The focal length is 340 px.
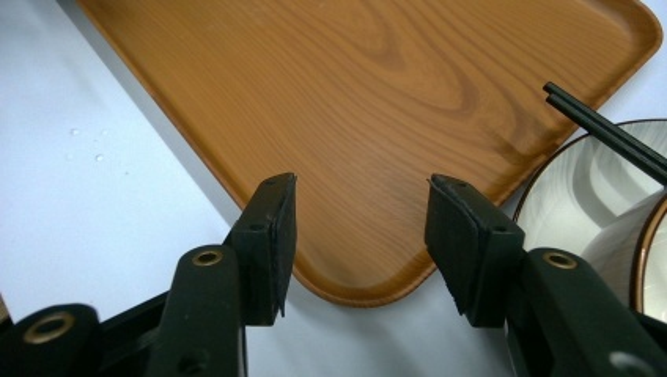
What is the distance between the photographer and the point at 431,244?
9.9cm

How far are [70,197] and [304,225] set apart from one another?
0.359 ft

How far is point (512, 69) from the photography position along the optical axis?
195mm

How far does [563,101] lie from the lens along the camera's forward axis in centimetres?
14.6

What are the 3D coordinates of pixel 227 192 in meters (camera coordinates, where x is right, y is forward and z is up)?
(-0.045, 0.148, -0.001)

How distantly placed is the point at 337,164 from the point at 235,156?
50mm

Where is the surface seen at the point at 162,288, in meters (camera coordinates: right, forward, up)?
(-0.070, 0.140, -0.041)

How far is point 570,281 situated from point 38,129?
22.5 cm

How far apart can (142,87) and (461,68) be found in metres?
0.178

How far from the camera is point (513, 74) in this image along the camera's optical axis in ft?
0.636

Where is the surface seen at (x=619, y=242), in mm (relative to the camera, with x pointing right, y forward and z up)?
(74, 87, -14)

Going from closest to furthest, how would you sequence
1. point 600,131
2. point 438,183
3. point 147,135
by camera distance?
point 438,183 → point 600,131 → point 147,135

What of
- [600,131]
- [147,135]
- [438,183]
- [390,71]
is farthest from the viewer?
[390,71]

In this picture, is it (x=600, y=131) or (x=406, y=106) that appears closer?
(x=600, y=131)

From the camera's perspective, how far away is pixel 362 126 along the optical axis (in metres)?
0.175

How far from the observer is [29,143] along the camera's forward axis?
16.7cm

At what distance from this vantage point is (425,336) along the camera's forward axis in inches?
5.27

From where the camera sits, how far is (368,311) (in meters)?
0.137

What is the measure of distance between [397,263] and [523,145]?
9.3 cm

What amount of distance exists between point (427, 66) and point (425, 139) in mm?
50

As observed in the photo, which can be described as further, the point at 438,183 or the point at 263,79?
the point at 263,79

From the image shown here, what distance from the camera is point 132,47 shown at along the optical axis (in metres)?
0.194

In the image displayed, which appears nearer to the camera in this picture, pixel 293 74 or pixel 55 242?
pixel 55 242
